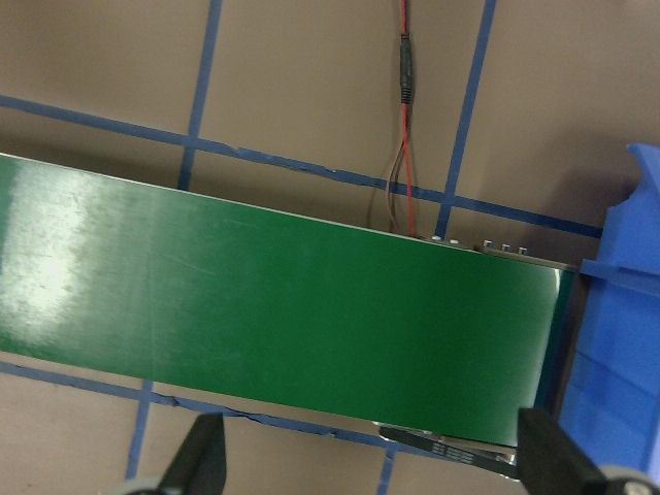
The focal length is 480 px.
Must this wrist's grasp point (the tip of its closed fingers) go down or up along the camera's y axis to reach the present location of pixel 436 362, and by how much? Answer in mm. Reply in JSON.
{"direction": "down", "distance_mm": 33}

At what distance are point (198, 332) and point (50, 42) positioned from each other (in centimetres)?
28.8

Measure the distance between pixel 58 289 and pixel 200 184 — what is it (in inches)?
5.65

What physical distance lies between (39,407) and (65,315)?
0.474 feet

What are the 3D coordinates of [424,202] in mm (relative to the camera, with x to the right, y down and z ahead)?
(85, -41, 440)

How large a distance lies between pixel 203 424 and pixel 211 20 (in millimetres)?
384

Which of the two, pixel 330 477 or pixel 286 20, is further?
pixel 330 477

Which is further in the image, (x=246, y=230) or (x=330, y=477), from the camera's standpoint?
(x=330, y=477)

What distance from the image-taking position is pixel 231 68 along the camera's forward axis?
0.42m

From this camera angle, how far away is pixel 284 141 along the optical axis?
16.98 inches

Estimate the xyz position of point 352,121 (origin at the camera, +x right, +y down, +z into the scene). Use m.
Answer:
(0.018, -0.114, 0.431)

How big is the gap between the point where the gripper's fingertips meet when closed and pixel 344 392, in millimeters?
227

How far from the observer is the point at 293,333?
14.79 inches

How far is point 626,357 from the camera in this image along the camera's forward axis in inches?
14.69

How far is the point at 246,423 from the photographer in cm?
45.5

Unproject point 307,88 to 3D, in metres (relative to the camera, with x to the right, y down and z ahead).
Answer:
(-0.022, -0.142, 0.427)

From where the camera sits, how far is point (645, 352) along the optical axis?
0.35 meters

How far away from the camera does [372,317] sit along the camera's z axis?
37.7 centimetres

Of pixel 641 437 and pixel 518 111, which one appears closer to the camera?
pixel 641 437

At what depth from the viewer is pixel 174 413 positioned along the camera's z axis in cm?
45.3

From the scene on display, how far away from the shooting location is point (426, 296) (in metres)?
0.38

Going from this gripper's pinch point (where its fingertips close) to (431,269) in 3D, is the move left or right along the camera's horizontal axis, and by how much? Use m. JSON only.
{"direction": "right", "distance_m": 0.066}

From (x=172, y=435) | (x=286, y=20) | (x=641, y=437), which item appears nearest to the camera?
(x=641, y=437)

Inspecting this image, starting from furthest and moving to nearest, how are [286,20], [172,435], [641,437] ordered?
1. [172,435]
2. [286,20]
3. [641,437]

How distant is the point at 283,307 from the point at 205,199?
10.2cm

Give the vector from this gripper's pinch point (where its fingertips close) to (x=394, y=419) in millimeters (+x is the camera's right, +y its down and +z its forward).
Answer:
(38, 79, 221)

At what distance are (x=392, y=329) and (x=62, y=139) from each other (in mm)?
333
